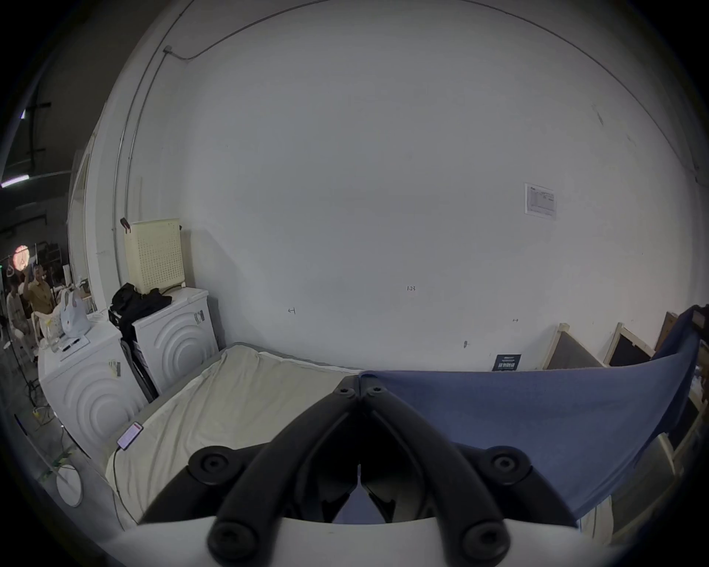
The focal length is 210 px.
Comparing the surface at (454, 176) with the surface at (250, 303), the object at greater depth is the surface at (250, 303).
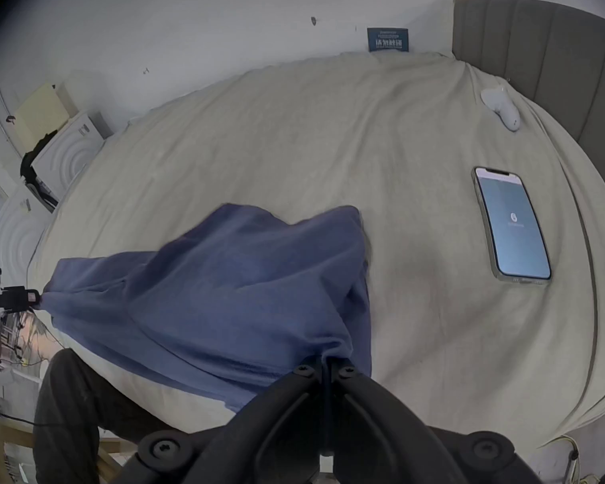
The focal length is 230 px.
Comparing the surface at (361, 211) with the surface at (371, 367), the object at greater depth is the surface at (361, 211).
